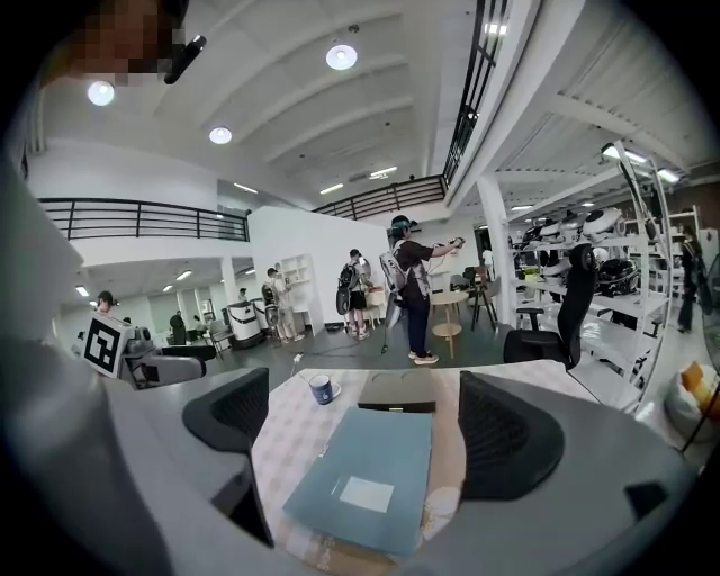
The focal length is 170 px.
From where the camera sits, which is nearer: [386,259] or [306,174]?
[386,259]

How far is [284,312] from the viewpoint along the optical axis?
3.393 meters

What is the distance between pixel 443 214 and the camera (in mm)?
4340

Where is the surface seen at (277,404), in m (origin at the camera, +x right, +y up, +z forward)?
(-0.337, -0.458, 0.565)

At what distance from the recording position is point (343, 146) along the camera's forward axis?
520.0 centimetres

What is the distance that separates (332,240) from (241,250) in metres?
2.766

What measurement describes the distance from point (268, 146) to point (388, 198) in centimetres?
450.7

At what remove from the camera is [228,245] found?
150.29 inches

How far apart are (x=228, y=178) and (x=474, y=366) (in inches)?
284.50

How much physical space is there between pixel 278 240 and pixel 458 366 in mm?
4608

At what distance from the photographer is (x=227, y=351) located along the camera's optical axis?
10.655 feet

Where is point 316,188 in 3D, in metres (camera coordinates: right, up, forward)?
(-2.205, 4.966, 7.494)

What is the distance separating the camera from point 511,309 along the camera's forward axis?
6.882ft

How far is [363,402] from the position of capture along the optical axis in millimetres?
474

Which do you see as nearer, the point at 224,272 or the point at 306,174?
the point at 224,272

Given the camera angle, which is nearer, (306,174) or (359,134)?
(359,134)

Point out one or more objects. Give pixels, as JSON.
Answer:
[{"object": "blue book", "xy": [366, 474]}]

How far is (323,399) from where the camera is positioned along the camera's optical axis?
1.756 feet
